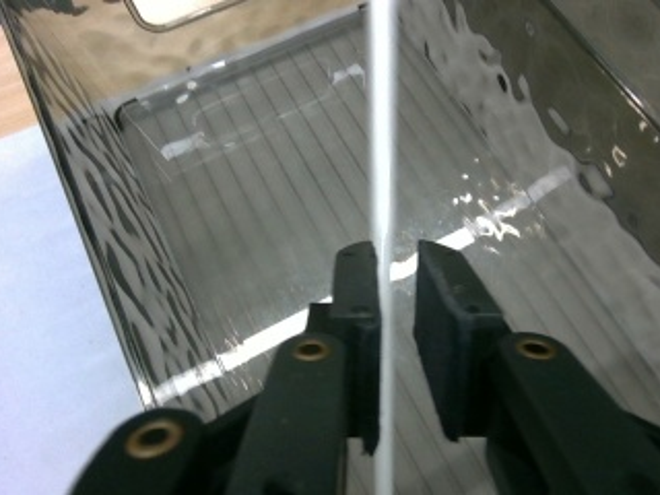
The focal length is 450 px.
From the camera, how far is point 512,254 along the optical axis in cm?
18.6

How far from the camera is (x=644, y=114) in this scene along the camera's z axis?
12.2 cm

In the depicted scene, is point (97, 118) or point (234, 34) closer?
point (97, 118)

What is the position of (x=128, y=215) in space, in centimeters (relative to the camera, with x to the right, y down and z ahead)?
(-6.9, -1.1, 16.0)

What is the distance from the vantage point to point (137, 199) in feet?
0.612

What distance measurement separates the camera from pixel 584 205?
16.2cm

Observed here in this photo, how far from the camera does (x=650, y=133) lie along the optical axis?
12.3cm

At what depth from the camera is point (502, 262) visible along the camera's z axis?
0.185 m

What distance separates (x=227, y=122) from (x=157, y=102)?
3.7 cm

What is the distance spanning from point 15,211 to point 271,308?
4.89 inches

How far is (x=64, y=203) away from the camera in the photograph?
0.206 metres

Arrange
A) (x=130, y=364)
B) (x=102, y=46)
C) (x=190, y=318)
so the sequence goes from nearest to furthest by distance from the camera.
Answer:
(x=130, y=364), (x=190, y=318), (x=102, y=46)

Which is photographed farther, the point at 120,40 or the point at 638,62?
the point at 120,40

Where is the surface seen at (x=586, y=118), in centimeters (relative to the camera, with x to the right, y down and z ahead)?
(8.5, -4.3, 14.2)

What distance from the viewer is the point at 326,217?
196mm

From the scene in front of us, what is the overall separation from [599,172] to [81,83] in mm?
202
